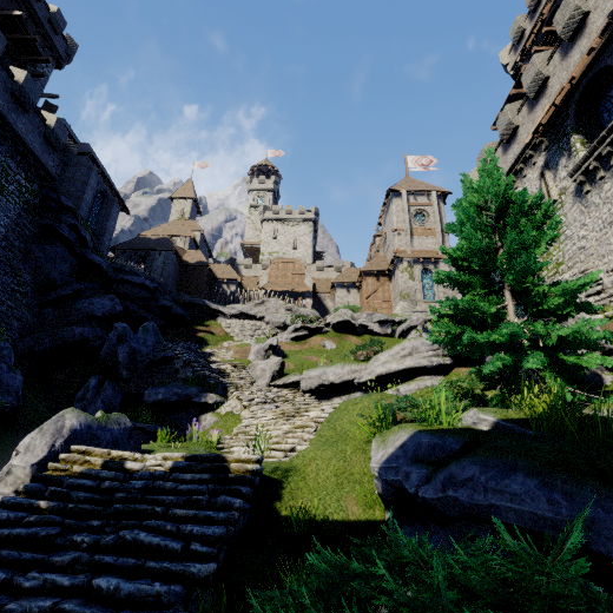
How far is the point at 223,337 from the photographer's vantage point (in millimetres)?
32669

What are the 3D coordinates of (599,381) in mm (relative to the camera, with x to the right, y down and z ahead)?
(8496, 2183, 11052)

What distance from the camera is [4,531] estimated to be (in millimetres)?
5284

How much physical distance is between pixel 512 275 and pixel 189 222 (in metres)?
51.3

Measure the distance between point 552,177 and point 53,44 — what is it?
4067 centimetres

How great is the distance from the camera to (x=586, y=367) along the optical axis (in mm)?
8820

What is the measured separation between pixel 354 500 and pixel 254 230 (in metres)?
72.1

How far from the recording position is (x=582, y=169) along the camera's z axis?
17227 mm

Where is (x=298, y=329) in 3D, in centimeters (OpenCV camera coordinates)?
(-58, 169, 2730)

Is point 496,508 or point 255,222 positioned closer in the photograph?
point 496,508

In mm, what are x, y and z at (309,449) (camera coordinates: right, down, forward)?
(64, 3496, 9165)

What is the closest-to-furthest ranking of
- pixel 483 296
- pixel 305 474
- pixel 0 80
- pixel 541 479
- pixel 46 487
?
pixel 541 479 → pixel 46 487 → pixel 305 474 → pixel 483 296 → pixel 0 80

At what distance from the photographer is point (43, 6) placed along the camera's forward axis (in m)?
31.4

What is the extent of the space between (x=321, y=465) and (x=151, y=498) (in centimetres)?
367

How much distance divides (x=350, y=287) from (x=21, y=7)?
38.4 metres

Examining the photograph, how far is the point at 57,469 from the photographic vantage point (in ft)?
22.7

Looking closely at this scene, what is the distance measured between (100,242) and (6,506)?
98.1ft

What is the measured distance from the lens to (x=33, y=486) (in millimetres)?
6304

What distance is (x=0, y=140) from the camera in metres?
21.1

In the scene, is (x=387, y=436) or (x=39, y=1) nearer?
(x=387, y=436)

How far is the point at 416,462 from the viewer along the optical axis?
5.61 m

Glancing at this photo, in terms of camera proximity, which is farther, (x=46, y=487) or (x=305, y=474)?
(x=305, y=474)

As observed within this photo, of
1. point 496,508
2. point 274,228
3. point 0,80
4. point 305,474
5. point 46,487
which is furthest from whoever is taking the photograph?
point 274,228
